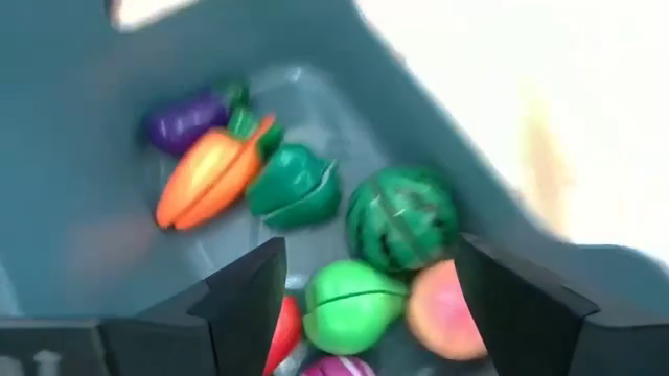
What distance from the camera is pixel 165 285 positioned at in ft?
0.607

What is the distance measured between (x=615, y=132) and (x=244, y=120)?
0.886ft

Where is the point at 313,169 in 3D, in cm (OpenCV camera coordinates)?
(-1.4, -1.3, 19.8)

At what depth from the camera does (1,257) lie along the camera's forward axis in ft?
0.360

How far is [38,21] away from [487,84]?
27.5 cm

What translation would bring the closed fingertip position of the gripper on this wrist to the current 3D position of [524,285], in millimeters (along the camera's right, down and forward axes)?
(29, 1, -38)

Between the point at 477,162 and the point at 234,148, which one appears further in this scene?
the point at 234,148

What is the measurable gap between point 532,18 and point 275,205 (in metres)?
0.264

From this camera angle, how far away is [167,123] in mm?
214

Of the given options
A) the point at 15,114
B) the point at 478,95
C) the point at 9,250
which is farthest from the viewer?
the point at 478,95

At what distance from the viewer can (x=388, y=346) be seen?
0.201m

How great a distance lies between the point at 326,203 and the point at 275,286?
0.114 metres

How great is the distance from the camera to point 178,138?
0.214 m

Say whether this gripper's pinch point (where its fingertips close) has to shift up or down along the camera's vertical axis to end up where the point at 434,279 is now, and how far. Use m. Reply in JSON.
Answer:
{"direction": "down", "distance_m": 0.027}

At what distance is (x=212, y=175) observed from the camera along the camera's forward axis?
197 millimetres

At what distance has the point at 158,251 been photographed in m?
0.198

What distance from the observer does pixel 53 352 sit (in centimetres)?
3.6

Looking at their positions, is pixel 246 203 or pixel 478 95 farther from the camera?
pixel 478 95

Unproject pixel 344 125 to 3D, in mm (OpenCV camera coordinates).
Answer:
(5, -47, 244)

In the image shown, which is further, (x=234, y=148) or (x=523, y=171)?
(x=523, y=171)

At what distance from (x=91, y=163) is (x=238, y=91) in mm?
97

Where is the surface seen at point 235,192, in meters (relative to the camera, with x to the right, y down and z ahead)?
(-0.061, 0.001, 0.203)

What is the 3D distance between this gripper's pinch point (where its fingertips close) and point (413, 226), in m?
0.070

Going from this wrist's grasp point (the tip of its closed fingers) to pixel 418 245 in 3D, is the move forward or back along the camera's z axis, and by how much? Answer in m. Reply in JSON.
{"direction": "forward", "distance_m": 0.061}

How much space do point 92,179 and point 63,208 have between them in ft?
0.112

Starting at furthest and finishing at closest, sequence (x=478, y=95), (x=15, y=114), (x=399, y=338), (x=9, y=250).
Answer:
1. (x=478, y=95)
2. (x=399, y=338)
3. (x=15, y=114)
4. (x=9, y=250)

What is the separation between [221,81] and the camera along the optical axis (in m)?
0.237
